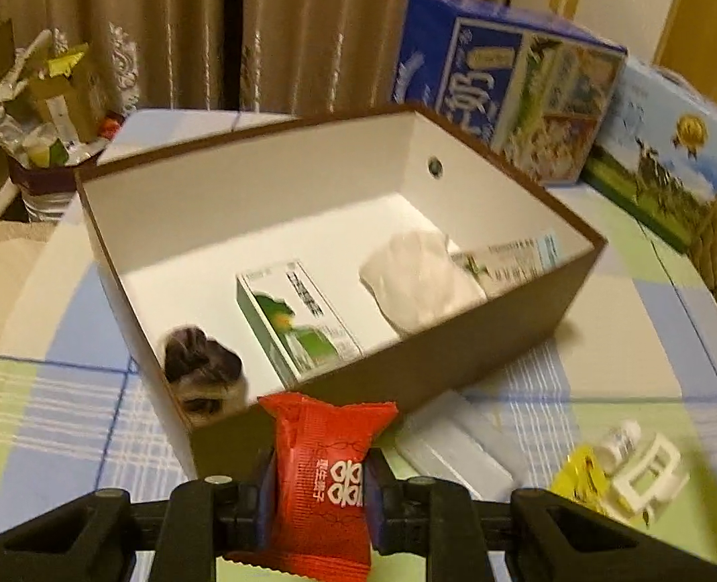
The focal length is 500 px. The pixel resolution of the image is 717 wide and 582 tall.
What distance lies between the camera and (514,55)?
0.485 metres

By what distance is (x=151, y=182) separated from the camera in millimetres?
375

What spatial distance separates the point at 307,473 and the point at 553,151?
23.92 inches

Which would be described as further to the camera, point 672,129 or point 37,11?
point 37,11

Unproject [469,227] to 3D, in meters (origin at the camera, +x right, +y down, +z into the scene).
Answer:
(0.112, -0.065, 0.498)

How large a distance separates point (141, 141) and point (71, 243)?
21.0cm

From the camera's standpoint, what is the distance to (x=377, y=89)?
1554 mm

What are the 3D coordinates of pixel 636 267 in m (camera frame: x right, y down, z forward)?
(0.355, -0.038, 0.571)

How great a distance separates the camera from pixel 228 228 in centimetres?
46.0

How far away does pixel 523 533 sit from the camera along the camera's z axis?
80mm

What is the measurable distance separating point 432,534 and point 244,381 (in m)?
0.291

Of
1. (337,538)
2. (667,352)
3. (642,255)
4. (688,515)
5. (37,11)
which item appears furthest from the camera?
(37,11)

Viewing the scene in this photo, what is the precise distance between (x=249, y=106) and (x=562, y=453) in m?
1.481

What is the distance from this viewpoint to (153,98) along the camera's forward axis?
151.0 cm

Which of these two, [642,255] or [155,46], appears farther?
[155,46]

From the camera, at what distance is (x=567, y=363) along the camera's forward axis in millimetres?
432

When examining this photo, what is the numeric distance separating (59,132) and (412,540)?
114.4 cm

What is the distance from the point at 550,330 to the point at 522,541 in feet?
1.244

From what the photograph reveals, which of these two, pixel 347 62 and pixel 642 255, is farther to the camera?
pixel 347 62

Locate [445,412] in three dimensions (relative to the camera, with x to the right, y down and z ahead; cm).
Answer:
(6.6, 9.0, 36.7)

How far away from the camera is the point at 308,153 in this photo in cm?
45.6

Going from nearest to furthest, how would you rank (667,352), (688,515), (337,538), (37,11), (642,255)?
(337,538)
(688,515)
(667,352)
(642,255)
(37,11)

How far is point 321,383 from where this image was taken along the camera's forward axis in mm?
236
